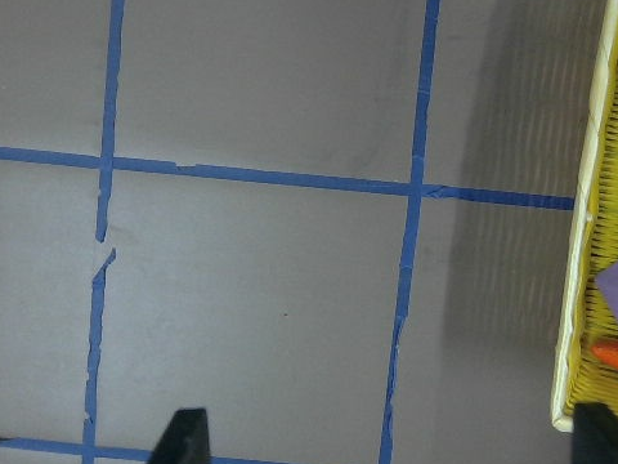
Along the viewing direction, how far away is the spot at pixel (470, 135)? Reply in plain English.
The spot at pixel (470, 135) is at a depth of 458 millimeters.
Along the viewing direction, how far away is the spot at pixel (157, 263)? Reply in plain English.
The spot at pixel (157, 263) is at a depth of 490 millimeters.
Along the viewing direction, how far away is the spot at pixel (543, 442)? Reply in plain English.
The spot at pixel (543, 442) is at a depth of 487 millimeters.
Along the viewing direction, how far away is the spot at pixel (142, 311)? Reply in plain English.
The spot at pixel (142, 311) is at a depth of 496 millimeters.
